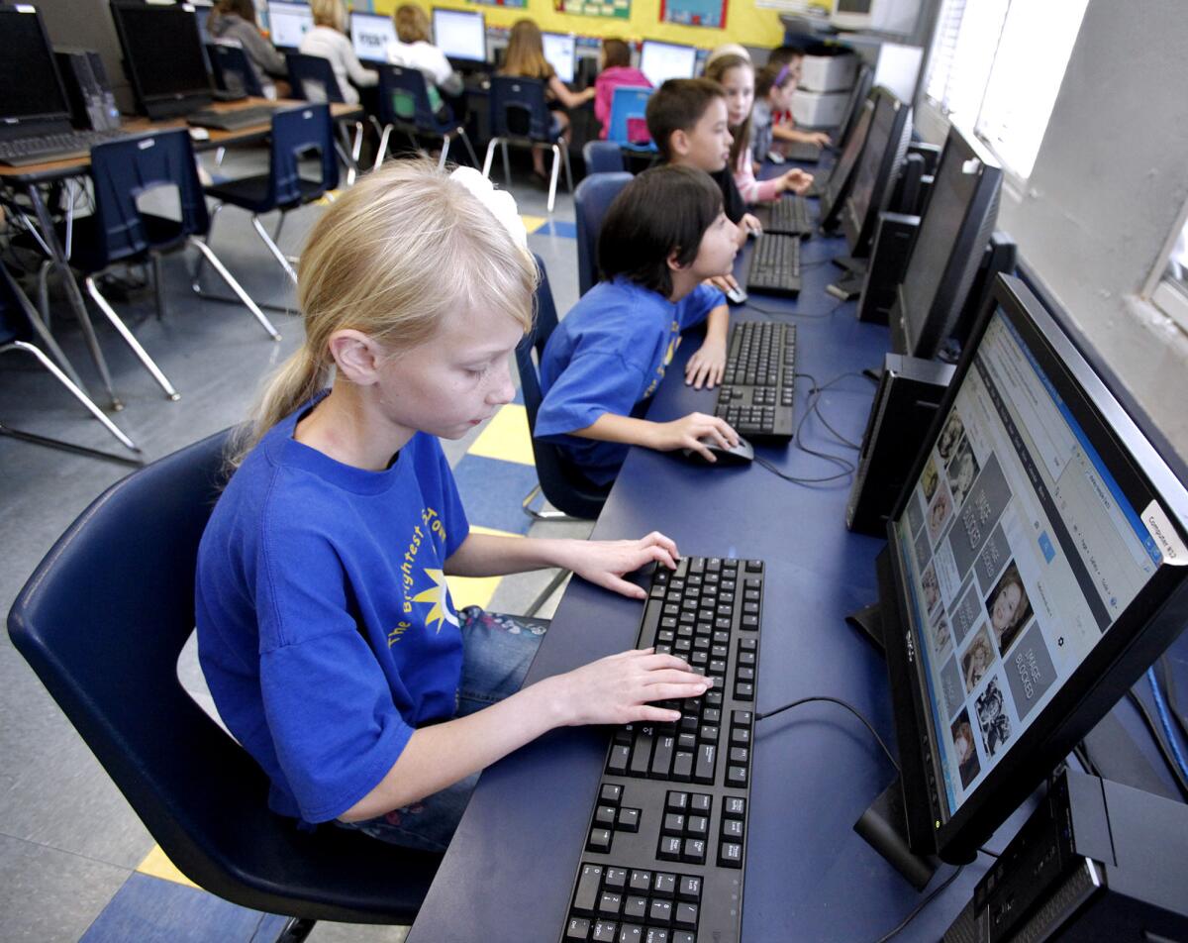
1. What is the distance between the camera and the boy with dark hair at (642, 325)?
About 126.5 centimeters.
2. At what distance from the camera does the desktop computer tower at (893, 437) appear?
About 95.0 centimeters.
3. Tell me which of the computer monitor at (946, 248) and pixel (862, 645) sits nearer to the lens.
Pixel (862, 645).
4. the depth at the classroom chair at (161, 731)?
About 76.4 centimeters.
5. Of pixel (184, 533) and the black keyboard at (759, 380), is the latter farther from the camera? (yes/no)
Yes.
